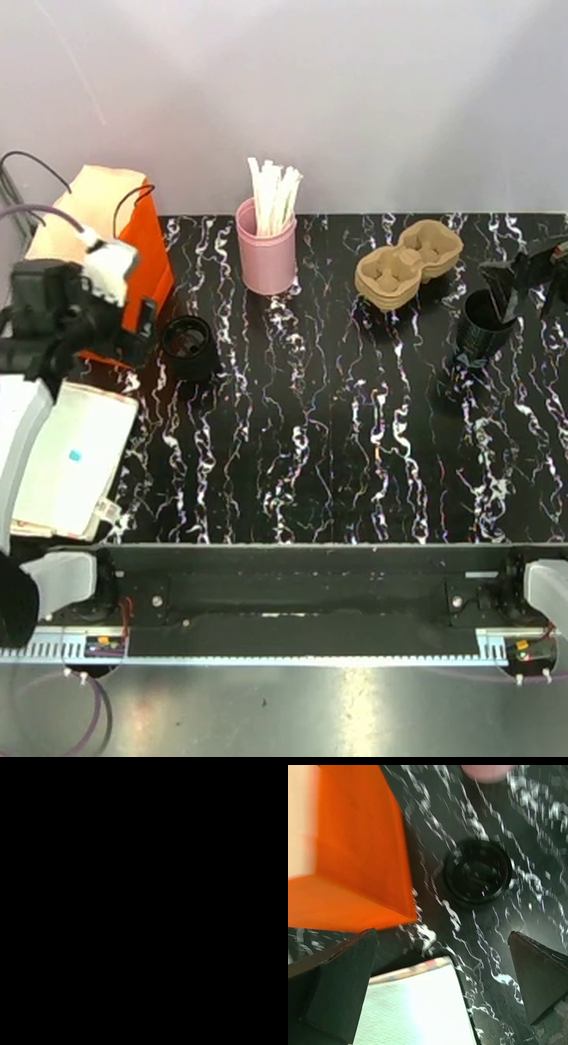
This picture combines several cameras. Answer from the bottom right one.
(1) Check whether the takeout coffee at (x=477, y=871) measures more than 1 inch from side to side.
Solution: Yep
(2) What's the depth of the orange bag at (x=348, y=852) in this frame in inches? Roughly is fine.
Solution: I'd estimate 6 inches.
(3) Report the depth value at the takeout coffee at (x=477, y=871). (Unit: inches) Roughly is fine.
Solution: 12 inches or so.
